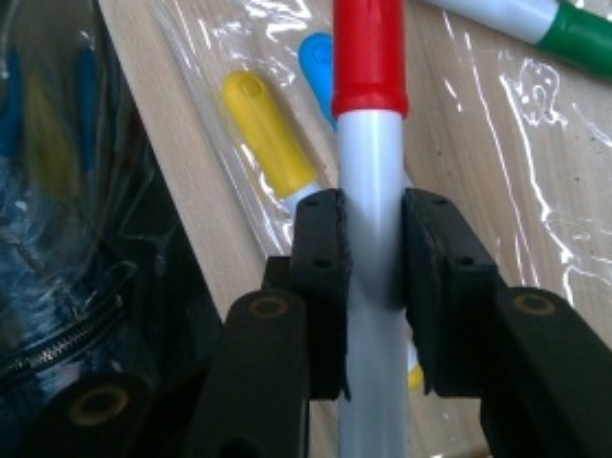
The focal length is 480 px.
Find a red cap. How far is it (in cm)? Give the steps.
Pixel: (369, 25)
Endpoints: (334, 25), (402, 25)
Apparent size = 402 - 334 = 68 px
True size: about 1.6 cm
Distance from the camera = focal length * true size / apparent size = 480 * 1.6 / 68 = 11.3 cm
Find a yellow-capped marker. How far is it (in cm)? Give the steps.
Pixel: (264, 130)
Endpoints: (249, 148), (288, 127)
Apparent size = sqrt((288 - 249)^2 + (148 - 127)^2) = 44 px
True size: about 1.6 cm
Distance from the camera = focal length * true size / apparent size = 480 * 1.6 / 44 = 17.5 cm
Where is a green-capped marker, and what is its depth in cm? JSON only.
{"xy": [602, 40], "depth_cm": 15.2}
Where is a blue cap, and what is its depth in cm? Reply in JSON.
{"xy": [316, 58], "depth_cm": 16.5}
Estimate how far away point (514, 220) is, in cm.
17.8
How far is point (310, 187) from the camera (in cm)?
17.4
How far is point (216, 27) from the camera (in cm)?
17.4
